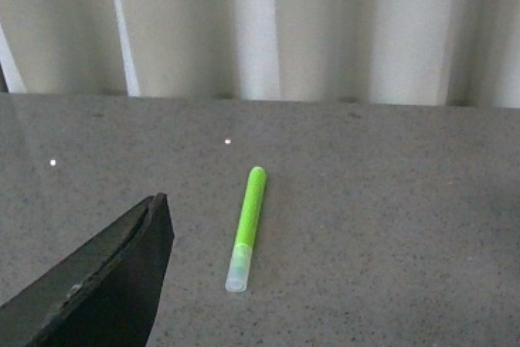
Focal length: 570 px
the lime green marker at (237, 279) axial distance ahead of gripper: 0.22 m.
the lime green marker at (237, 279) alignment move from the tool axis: Left 0.09 m, down 0.26 m.
